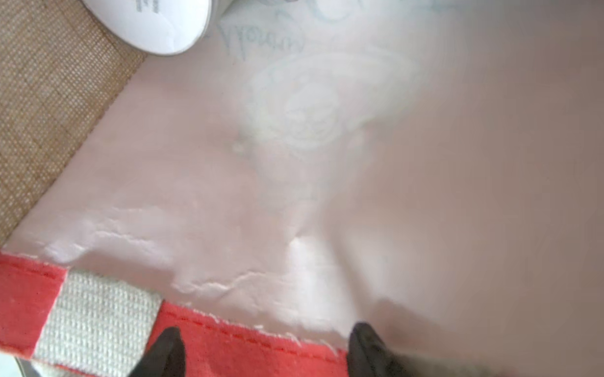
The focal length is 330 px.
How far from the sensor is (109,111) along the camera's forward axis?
0.156 m

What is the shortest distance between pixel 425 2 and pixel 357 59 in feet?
0.099

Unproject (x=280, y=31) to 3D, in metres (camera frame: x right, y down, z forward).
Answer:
(-0.011, -0.068, 0.145)

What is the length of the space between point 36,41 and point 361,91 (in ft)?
0.446

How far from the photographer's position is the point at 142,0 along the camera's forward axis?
0.124m

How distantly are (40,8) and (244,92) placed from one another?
90 mm

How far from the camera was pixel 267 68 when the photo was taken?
0.146 metres

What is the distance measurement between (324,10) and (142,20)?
8.0 cm

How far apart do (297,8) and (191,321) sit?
5.17 inches

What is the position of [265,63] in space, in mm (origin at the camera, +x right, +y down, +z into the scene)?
(-18, -54, 147)

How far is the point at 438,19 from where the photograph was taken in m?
0.123

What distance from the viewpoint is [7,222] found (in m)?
0.131

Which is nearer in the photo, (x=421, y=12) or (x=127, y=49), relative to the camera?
(x=421, y=12)

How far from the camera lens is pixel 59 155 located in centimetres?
14.2

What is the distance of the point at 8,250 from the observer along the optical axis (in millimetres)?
131

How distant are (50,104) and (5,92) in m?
0.017

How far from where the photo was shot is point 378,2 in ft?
0.422

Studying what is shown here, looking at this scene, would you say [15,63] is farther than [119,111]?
No

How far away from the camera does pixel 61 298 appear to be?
12.0cm

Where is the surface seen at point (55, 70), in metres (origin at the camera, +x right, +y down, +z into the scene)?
(-0.109, -0.048, 0.130)

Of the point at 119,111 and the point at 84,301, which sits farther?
the point at 119,111
